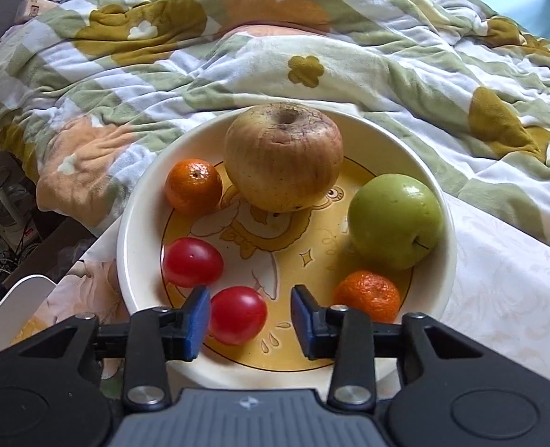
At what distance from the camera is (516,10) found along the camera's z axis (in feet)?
2.78

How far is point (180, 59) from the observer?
2.214 ft

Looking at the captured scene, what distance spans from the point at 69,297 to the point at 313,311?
172 millimetres

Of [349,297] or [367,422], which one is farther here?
[349,297]

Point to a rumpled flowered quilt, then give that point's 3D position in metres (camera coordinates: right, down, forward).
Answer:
(196, 61), at (-0.159, -0.335, 0.662)

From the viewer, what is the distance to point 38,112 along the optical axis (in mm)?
608

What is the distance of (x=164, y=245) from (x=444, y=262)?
167mm

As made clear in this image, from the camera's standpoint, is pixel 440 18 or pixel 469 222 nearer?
pixel 469 222

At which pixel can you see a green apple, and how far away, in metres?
[396,222], 0.173 metres

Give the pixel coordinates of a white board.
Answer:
[3,316]

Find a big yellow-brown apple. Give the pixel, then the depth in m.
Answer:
(283, 156), 0.180 m

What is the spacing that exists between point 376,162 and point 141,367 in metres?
0.21

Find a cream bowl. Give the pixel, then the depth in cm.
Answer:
(130,240), 19.2 cm

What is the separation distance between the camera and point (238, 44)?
61.0 centimetres

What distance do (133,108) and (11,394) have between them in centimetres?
63.9

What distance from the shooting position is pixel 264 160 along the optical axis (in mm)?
184

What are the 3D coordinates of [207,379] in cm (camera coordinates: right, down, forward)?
(-3.0, 7.2, 14.8)

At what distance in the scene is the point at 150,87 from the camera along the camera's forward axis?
617 mm

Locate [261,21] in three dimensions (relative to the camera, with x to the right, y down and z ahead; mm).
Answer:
(-23, -427, 660)

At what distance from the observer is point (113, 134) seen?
0.56 metres

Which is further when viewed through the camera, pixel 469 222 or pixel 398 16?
pixel 398 16

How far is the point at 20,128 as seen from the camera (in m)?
0.61
